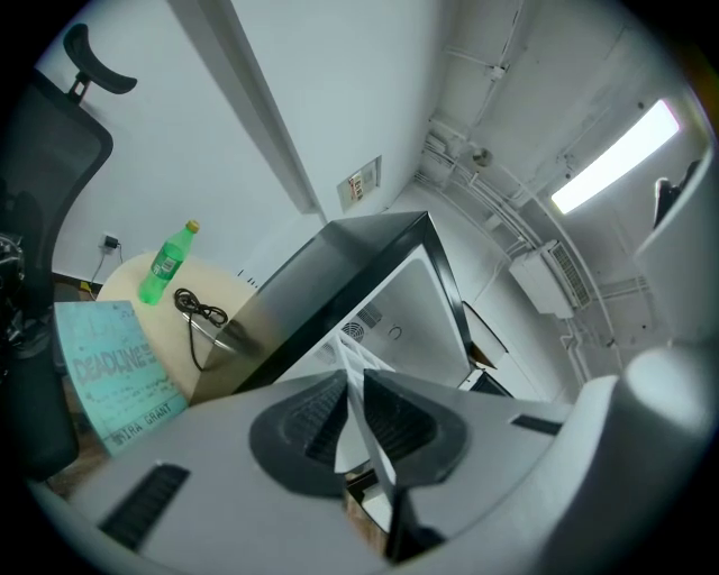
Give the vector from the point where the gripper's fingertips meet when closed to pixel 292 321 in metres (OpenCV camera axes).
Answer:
(-0.069, -0.020, 0.039)

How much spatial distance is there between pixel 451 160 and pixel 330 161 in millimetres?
1505

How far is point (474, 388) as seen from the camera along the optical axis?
0.302 m

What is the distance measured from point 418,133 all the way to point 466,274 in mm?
1775

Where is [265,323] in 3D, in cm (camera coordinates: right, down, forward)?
(-11.5, 4.8, 19.3)

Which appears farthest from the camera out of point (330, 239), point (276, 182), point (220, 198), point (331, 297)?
point (276, 182)

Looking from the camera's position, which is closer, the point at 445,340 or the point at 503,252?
the point at 445,340

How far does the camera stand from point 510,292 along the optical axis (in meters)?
1.853

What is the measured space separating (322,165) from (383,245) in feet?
4.094

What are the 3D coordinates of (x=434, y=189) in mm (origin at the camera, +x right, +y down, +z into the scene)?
(1080, -1381, 2115)

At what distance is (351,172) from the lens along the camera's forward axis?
1.291m

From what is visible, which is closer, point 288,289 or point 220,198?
point 288,289

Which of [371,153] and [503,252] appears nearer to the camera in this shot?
[371,153]

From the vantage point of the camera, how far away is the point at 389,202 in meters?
2.217

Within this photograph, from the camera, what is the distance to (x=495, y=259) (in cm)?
193.9

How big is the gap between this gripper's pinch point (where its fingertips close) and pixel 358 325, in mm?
300

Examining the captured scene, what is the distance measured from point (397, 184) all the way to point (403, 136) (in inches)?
27.53

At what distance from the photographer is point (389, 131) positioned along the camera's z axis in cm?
116.1

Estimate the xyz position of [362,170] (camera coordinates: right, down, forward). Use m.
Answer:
(0.034, -1.067, 1.387)

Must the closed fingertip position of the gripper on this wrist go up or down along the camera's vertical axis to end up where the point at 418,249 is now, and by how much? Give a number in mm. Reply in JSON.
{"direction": "up", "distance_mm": 87}

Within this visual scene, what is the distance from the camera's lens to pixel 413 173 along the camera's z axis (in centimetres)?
207.3

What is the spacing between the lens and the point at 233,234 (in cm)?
109.7

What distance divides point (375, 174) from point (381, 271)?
1857mm

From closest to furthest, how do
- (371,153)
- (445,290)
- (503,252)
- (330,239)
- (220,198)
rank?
(445,290) < (330,239) < (220,198) < (371,153) < (503,252)

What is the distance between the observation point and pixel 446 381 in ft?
1.152

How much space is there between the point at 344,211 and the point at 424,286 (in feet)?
5.595

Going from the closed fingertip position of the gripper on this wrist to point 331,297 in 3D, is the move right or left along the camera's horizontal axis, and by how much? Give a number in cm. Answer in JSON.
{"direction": "left", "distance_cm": 2.9}
